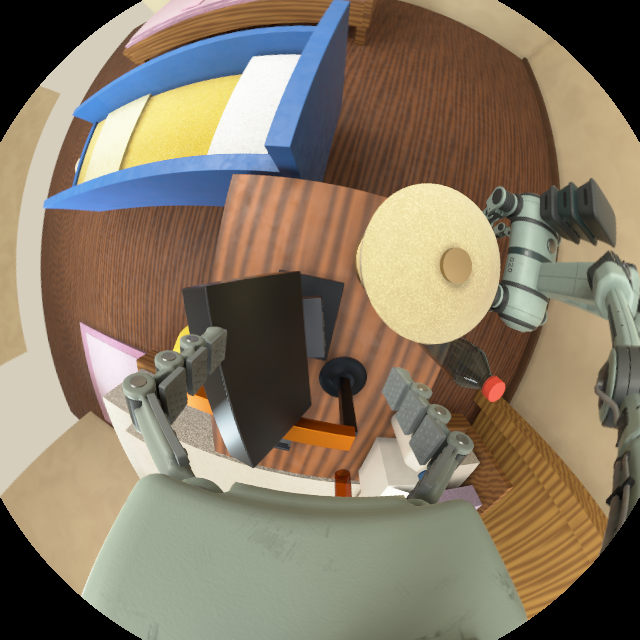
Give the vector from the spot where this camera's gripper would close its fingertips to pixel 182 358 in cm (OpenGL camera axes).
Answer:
(-5.8, 1.2, 5.7)

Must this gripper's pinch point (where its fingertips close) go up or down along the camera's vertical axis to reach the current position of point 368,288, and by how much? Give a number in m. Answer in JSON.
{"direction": "up", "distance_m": 0.067}

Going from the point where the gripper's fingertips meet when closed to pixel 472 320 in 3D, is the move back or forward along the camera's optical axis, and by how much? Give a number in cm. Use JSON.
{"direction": "forward", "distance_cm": 9.8}

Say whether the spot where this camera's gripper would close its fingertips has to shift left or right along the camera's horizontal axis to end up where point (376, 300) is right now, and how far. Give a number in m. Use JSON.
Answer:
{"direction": "right", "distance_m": 0.074}

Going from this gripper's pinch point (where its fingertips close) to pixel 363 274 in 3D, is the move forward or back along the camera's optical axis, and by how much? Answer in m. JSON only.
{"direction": "forward", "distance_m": 0.101}

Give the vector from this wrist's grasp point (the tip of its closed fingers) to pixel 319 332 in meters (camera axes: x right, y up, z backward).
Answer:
(0.007, 0.008, -0.238)

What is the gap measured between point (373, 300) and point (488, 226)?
0.195 meters

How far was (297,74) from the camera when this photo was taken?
0.801 feet

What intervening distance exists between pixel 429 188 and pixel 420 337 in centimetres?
18.8

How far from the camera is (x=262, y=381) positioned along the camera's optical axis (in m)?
0.226

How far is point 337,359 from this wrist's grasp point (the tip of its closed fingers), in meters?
0.360

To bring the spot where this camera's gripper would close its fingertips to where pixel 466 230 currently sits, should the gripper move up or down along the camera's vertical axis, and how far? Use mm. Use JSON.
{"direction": "up", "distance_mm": 132}

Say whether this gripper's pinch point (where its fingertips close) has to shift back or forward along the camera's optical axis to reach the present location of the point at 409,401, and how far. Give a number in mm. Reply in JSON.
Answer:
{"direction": "back", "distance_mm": 30}

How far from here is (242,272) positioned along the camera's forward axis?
460 millimetres

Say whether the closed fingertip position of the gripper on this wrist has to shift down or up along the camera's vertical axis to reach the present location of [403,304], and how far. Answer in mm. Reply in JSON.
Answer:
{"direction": "up", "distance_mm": 48}

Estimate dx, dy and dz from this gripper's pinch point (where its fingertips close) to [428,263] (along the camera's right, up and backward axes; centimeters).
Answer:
(12.4, 9.1, -6.6)

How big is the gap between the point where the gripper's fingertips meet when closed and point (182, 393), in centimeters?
8.4

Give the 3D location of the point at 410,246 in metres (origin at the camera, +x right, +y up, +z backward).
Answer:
(0.095, 0.078, -0.210)

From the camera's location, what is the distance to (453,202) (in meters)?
0.204

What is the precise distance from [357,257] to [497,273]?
274 mm
